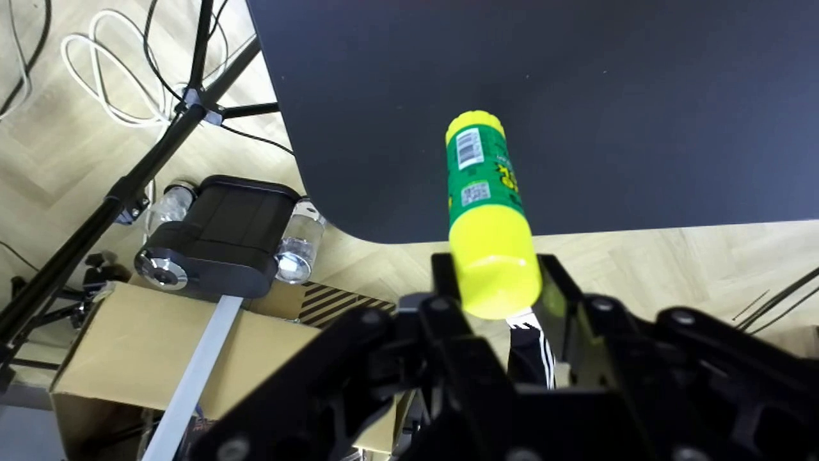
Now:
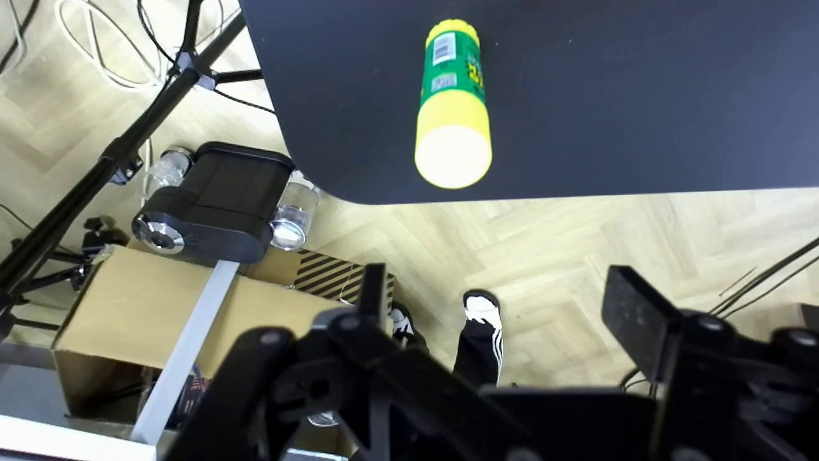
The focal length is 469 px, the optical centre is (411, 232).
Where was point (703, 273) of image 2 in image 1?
[715, 298]
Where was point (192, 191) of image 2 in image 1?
[196, 226]
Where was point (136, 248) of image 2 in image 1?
[138, 285]
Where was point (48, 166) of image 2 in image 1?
[50, 202]
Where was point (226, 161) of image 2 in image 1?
[230, 195]
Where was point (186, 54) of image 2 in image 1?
[193, 91]
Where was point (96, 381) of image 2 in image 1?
[94, 423]
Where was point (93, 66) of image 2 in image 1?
[98, 103]
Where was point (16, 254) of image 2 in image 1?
[17, 302]
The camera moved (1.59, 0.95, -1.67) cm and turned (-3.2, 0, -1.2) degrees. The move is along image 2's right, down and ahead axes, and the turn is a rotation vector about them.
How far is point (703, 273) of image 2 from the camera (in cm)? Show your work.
Match in image 1: (715, 298)
Lens distortion: small
With the camera's turn undone = (715, 298) rotated by (3.2, 0, 1.2) degrees = (712, 278)
Parallax in x = 712 - 703 = 9 px, too small to triangulate
Depth ≈ 145.4 cm
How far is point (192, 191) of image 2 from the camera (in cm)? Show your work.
Match in image 1: (196, 226)
Lens distortion: small
With the camera's turn undone = (196, 226) rotated by (3.2, 0, 1.2) degrees = (196, 195)
Parallax in x = 196 - 192 = 4 px, too small to triangulate
Depth ≈ 108.8 cm
